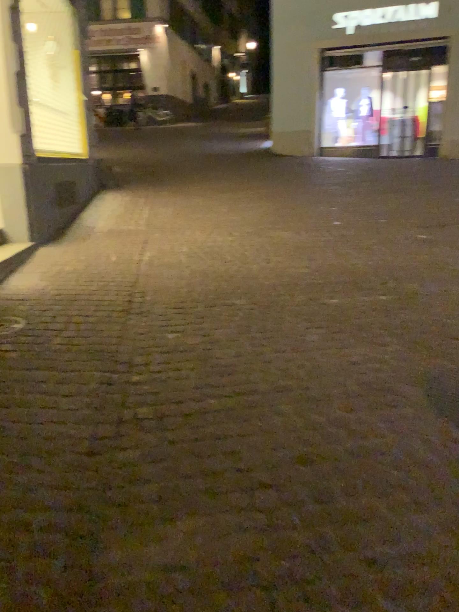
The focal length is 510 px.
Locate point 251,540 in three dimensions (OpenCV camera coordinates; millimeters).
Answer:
(74, 796, 1672)

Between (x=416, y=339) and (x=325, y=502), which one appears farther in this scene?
(x=416, y=339)

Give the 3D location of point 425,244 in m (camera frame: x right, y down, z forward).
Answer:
(1.94, -0.55, 5.00)

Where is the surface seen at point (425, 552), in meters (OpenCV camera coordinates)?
(0.63, 0.81, 1.62)

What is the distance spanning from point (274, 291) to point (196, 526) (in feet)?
7.66

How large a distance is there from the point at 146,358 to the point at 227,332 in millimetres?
575

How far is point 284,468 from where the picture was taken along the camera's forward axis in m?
2.00

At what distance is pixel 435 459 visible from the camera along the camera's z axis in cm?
203

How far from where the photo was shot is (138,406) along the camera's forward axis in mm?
2443

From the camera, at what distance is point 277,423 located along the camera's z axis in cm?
229

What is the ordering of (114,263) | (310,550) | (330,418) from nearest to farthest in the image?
(310,550) < (330,418) < (114,263)

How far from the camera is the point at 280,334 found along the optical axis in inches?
124

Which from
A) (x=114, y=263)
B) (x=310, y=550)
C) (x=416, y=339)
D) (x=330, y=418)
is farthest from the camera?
(x=114, y=263)

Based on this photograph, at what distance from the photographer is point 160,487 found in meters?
1.91

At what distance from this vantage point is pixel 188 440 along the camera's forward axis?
219 centimetres

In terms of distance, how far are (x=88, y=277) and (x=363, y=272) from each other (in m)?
2.28

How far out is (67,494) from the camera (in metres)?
1.87

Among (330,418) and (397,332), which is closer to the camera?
(330,418)

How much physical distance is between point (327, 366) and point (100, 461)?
1.31 meters

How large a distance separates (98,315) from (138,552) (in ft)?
6.67

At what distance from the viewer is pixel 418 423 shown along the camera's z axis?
7.42 feet

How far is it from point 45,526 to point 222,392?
3.47 ft

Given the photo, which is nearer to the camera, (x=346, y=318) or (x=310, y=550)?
(x=310, y=550)
